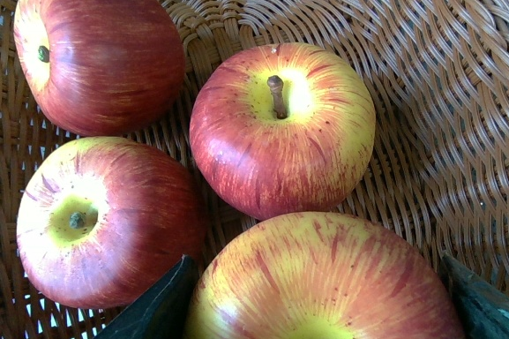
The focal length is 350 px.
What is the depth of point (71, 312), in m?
0.160
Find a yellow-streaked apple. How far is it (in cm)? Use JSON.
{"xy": [318, 305], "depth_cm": 7.1}
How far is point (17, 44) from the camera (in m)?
0.150
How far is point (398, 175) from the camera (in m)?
0.179
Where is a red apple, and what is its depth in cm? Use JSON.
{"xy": [101, 51], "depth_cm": 13.4}
